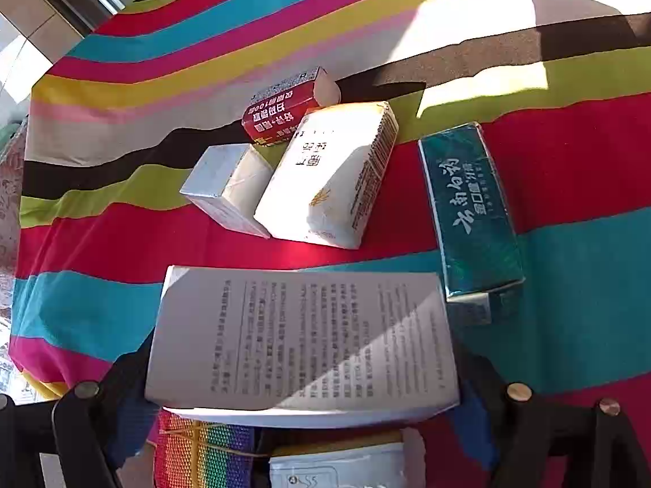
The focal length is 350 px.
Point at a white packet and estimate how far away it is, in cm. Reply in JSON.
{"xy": [328, 171], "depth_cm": 15.6}
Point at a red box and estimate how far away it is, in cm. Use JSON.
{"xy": [285, 106], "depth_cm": 20.8}
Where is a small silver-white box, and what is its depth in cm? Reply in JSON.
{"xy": [226, 186], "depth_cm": 16.6}
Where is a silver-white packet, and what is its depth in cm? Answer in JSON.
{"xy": [345, 476], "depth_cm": 8.2}
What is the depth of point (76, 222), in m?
0.284
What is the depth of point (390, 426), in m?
0.088
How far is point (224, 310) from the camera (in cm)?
9.2
